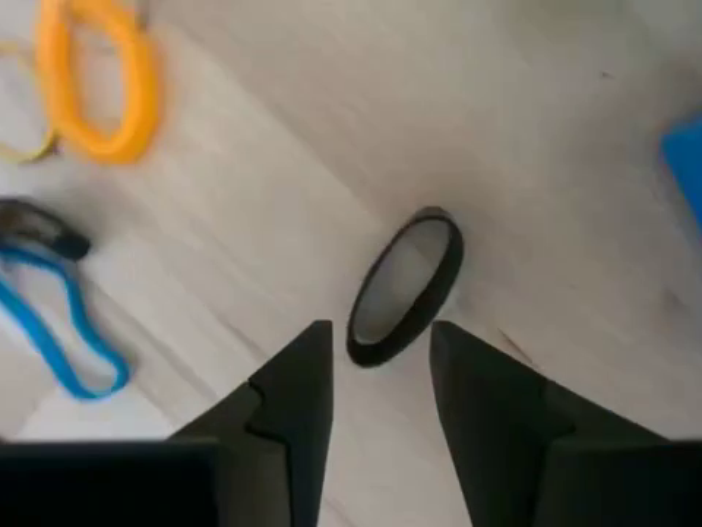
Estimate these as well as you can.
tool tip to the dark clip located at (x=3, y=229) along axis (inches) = 3
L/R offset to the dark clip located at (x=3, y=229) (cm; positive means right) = -13
